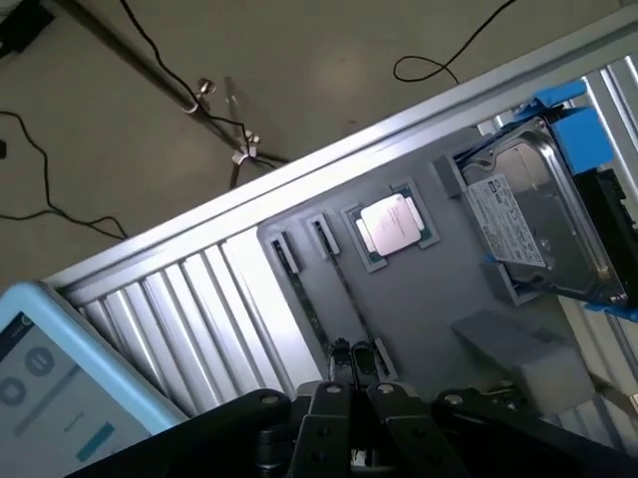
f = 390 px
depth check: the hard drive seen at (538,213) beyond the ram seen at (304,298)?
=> no
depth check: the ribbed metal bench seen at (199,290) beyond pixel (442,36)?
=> no
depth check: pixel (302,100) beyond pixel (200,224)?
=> yes
